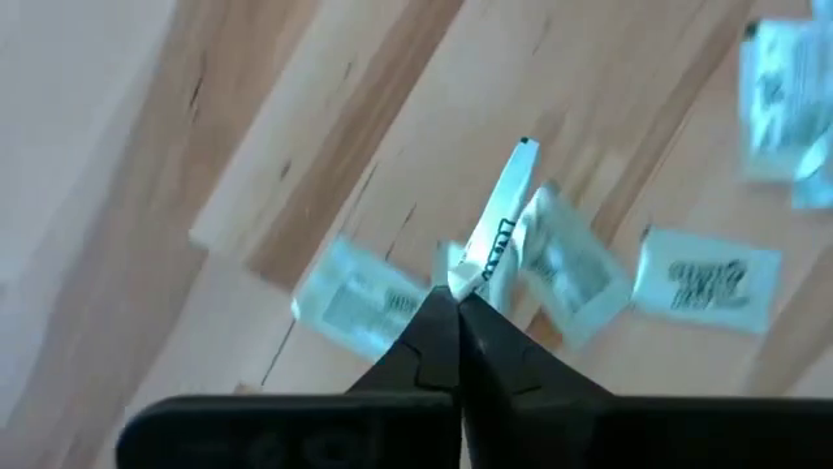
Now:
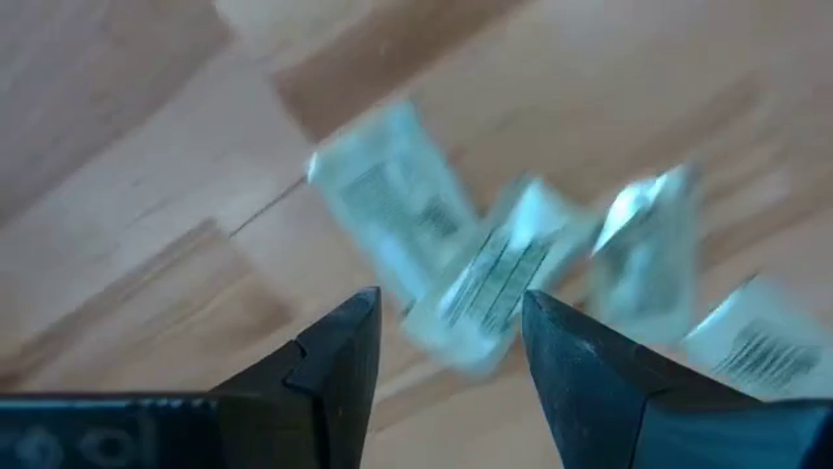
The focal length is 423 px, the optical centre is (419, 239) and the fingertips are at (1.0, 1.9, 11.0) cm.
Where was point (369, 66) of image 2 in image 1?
[304, 225]
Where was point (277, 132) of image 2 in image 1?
[262, 297]
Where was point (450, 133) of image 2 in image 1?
[381, 237]
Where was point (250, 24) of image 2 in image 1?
[216, 236]
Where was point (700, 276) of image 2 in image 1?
[611, 248]
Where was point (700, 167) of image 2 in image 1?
[554, 177]
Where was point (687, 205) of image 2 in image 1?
[563, 205]
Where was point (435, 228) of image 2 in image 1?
[401, 309]
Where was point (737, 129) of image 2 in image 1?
[561, 143]
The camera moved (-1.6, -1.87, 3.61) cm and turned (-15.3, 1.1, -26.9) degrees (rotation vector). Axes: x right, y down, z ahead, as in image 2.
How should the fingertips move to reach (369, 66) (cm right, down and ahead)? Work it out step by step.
In image 1: (304, 225)
Lens distortion: small
Corrected for the turn = (304, 225) rotated by (15.3, -1.1, 26.9) degrees = (335, 55)
Shift in x = 335 - 369 = -34 px
Pixels from centre = 335 - 419 = -84 px
Depth = (focal length * move right - pixels from centre * move ahead) / shift = (423 * (-1.6) - (-84) * 3.61) / (-34) = (-676.8 - (-303.24)) / (-34) = -373.56 / (-34) = 11.0 cm
Right of the camera = (x - centre x) * depth / focal length = (369 - 419) * 11.0 / 423 = -1.3 cm
Down from the camera = (y - centre y) * depth / focal length = (66 - 239) * 11.0 / 423 = -4.5 cm
Offset = (right, down, depth) - fingertips = (-1.3, -4.5, 11.0) - (1.0, 1.9, 11.0) = (-2.3, -6.4, 0.0) cm
Between the fingers? no
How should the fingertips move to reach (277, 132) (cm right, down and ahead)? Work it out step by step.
In image 1: (262, 297)
Lens distortion: small
Corrected for the turn = (262, 297) rotated by (15.3, -1.1, 26.9) degrees = (266, 106)
Shift in y = 106 - 132 = -26 px
Pixels from centre = 106 - 239 = -133 px
Depth = (focal length * move down - pixels from centre * move ahead) / shift = (423 * (-1.87) - (-133) * 3.61) / (-26) = (-791.01 - (-480.13)) / (-26) = -310.88 / (-26) = 12.0 cm
Right of the camera = (x - centre x) * depth / focal length = (277 - 419) * 12.0 / 423 = -4.0 cm
Down from the camera = (y - centre y) * depth / focal length = (132 - 239) * 12.0 / 423 = -3.0 cm
Offset = (right, down, depth) - fingertips = (-4.0, -3.0, 12.0) - (1.0, 1.9, 11.0) = (-5.0, -4.9, 1.0) cm
Between the fingers? no
